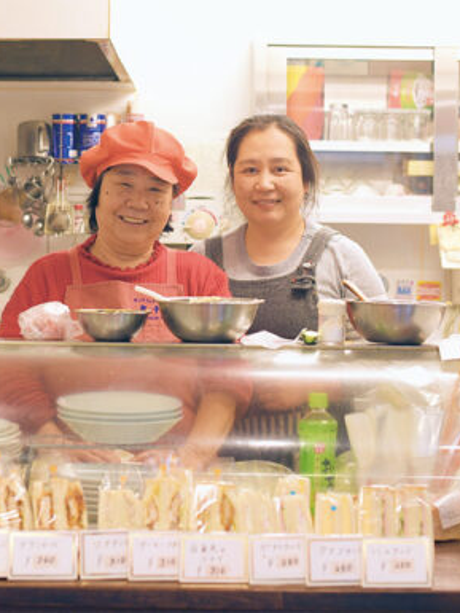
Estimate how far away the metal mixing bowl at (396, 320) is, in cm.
204.3
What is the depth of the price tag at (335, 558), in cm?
166.4
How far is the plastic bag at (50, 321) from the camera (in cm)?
213.3
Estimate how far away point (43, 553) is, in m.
1.681
